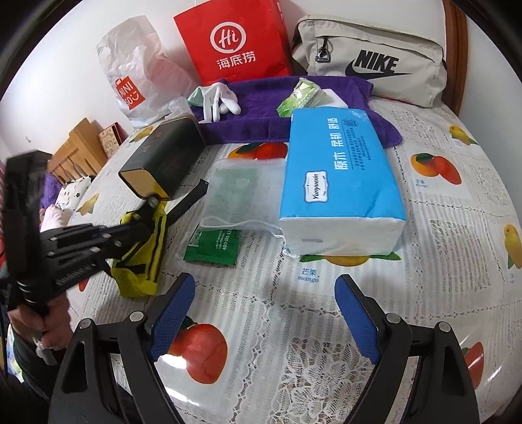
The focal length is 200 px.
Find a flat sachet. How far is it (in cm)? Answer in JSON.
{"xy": [212, 244], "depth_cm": 18.2}
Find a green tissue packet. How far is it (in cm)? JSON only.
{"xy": [300, 96], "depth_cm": 23.9}
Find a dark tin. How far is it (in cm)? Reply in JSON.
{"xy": [163, 156], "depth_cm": 21.7}
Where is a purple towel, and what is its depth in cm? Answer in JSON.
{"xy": [261, 120], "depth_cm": 24.3}
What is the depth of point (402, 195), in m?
0.175
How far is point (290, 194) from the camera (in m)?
0.135
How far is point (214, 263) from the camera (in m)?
0.178
